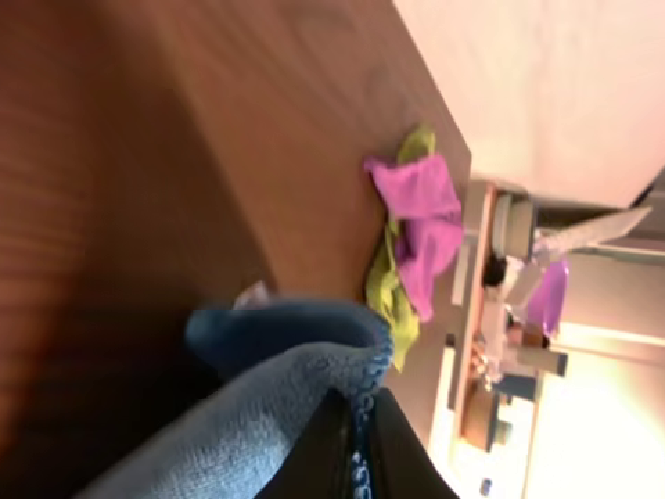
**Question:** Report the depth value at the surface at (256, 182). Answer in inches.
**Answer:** Looks like 10.9 inches.

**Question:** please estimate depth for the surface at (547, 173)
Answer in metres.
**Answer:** The depth is 1.031 metres.

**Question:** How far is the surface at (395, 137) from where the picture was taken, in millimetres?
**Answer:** That's 487 millimetres.

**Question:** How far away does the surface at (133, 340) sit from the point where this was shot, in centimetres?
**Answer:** I'd say 20.9 centimetres.

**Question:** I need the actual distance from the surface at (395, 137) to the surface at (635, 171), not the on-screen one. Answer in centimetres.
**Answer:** Around 72.1 centimetres.

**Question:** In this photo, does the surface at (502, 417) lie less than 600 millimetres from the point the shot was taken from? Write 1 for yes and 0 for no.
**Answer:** 0

